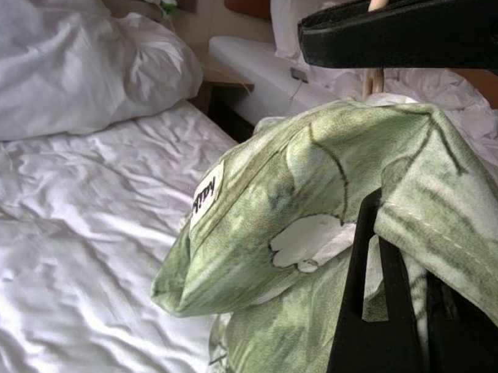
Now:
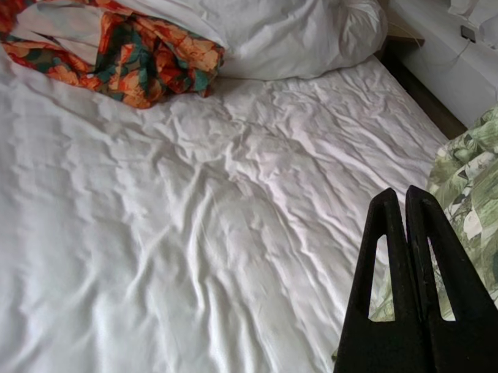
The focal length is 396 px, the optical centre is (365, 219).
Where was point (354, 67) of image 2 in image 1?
[157, 115]
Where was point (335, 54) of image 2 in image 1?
[120, 99]
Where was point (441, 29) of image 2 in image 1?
[271, 72]
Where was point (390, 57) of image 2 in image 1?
[220, 106]
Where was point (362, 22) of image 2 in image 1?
[159, 61]
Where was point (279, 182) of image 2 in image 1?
[12, 291]
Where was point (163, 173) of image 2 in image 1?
out of view
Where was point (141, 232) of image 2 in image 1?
out of view
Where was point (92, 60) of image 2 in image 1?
out of view
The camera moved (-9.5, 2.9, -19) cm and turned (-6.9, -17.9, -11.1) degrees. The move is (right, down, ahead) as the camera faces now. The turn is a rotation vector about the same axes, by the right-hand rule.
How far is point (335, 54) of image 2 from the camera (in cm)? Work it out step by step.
In image 1: (120, 99)
Lens distortion: small
With the camera's turn undone = (120, 99) rotated by (6.9, 17.9, 11.1) degrees = (288, 32)
Disparity in x = 288 − 335 = -47 px
Pixels from centre = 288 − 365 = -77 px
Depth = (focal length × move right − pixels from centre × move ahead) ÷ disparity = (396 × (-9.5) − (-77) × (-19)) ÷ (-47) = (-3762 − 1463) ÷ (-47) = -5225 ÷ (-47) = 111.2 cm
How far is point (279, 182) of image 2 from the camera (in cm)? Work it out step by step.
In image 1: (12, 291)
Lens distortion: small
With the camera's turn undone = (12, 291) rotated by (6.9, 17.9, 11.1) degrees = (189, 188)
Disparity in x = 189 − 279 = -90 px
Pixels from centre = 189 − 365 = -176 px
Depth = (focal length × move right − pixels from centre × move ahead) ÷ disparity = (396 × (-9.5) − (-176) × (-19)) ÷ (-90) = (-3762 − 3344) ÷ (-90) = -7106 ÷ (-90) = 79.0 cm
